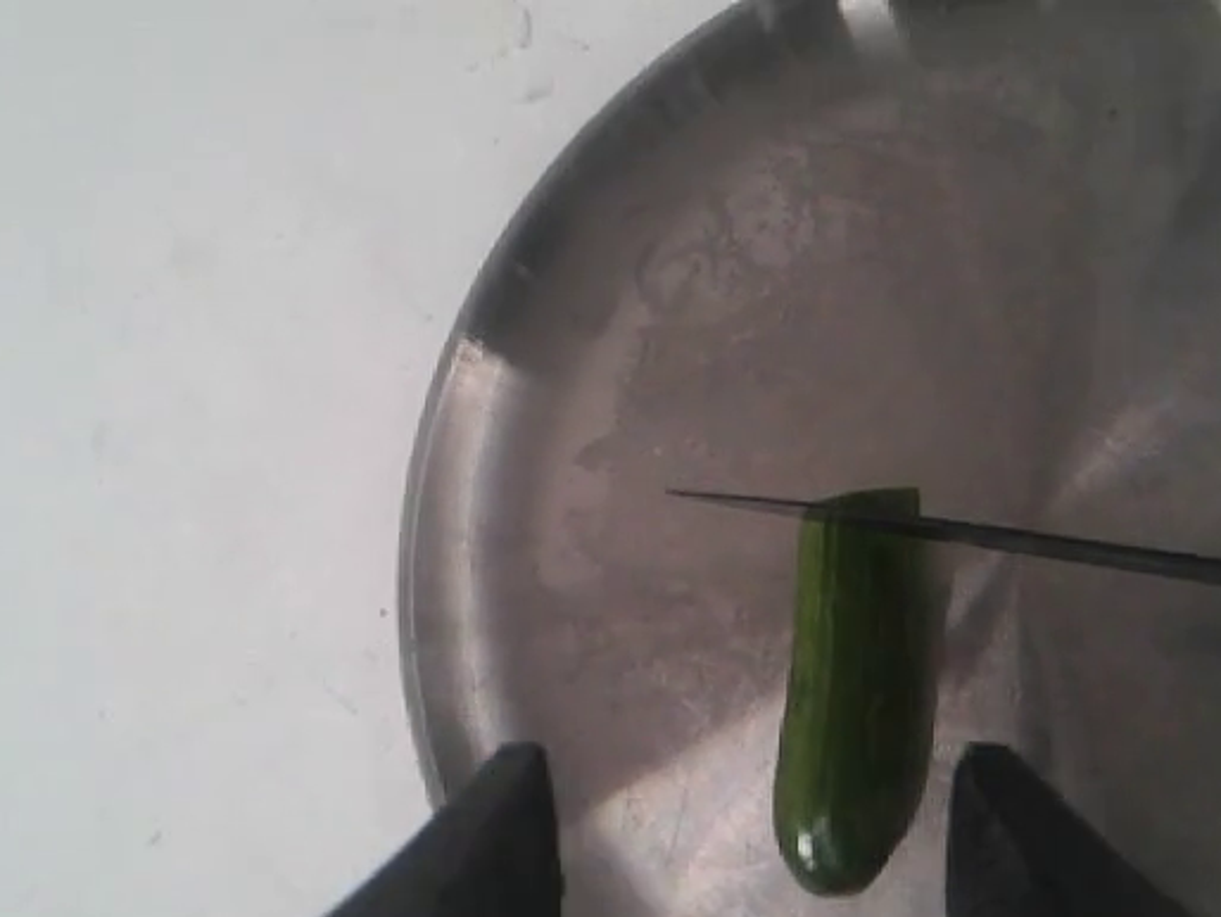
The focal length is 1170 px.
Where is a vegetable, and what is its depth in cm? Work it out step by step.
Pixel: (853, 742)
Opposite edges: (839, 894), (880, 490)
Apparent size = √((880 - 839)² + (894 - 490)²) = 406 px
Real size ≈ 7.7 cm
Distance from the camera = focal length · real size / apparent size = 1170 · 7.7 / 406 = 22.2 cm
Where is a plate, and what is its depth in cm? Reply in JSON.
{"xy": [1117, 272], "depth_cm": 24.4}
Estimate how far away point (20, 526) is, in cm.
29.6
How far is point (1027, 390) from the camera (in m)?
0.243
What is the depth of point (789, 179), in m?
0.263
